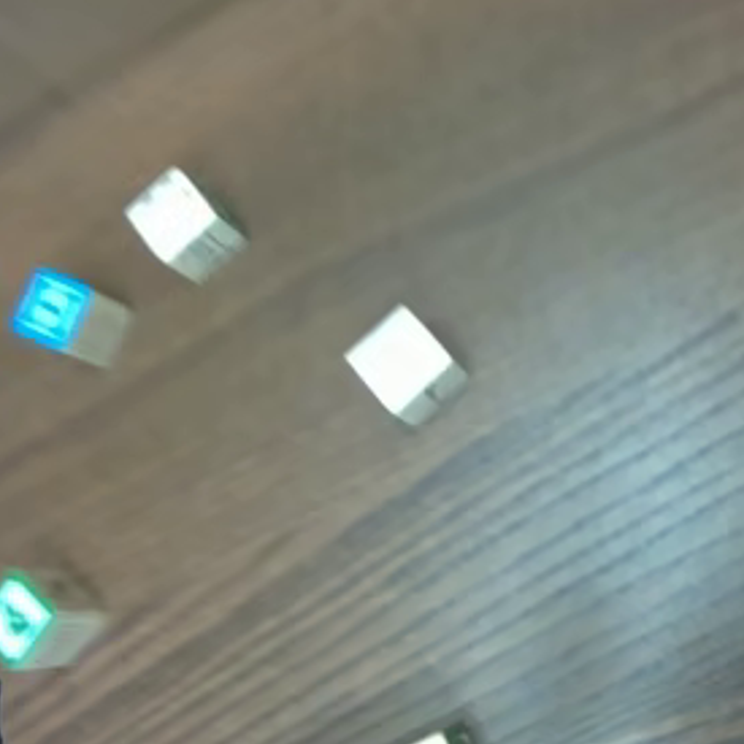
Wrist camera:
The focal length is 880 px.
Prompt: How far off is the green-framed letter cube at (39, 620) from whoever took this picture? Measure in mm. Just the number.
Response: 338

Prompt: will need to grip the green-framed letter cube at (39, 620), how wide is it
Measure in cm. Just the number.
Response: 4.3

